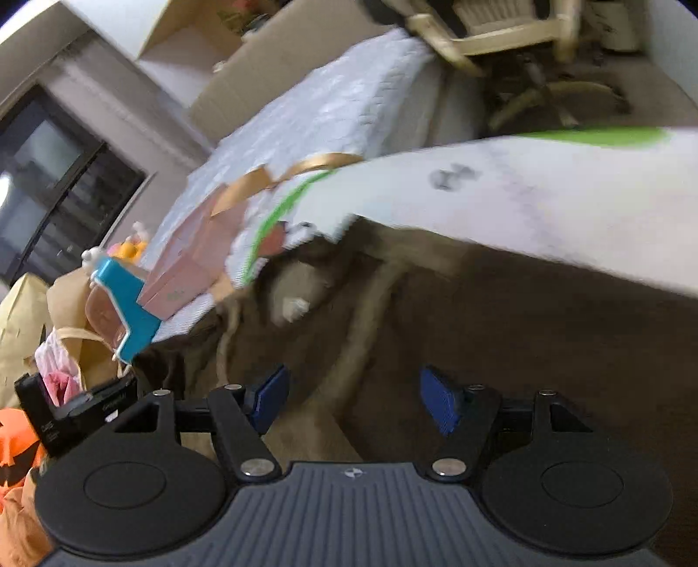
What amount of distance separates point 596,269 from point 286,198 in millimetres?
368

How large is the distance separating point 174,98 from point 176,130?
0.74 meters

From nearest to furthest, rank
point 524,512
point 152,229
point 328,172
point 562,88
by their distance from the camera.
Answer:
point 524,512 < point 328,172 < point 562,88 < point 152,229

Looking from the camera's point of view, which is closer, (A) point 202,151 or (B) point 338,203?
(B) point 338,203

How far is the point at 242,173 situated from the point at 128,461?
2.681 feet

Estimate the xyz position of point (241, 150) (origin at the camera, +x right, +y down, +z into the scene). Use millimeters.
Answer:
(-384, -494, 979)

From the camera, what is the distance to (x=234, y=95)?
135.3 centimetres

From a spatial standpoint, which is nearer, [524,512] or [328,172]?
[524,512]

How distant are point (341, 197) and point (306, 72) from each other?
4.061ft

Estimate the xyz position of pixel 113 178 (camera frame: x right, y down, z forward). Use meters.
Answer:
(-1.918, -0.931, 1.929)

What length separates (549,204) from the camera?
0.15m

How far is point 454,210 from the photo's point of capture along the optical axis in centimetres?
19.6

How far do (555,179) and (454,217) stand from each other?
0.07 metres

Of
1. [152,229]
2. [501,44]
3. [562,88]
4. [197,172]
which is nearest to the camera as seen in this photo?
[501,44]

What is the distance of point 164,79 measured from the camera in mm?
1422

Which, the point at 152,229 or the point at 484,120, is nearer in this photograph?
the point at 484,120

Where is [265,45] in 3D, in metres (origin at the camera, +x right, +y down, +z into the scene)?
(-0.386, -1.083, 1.059)

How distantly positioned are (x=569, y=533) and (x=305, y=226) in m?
0.31

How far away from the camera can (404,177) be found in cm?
24.7

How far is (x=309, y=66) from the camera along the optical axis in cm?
112.0

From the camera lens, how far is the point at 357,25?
89.9 cm

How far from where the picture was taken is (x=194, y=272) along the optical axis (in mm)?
427

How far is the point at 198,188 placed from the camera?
1.15 metres
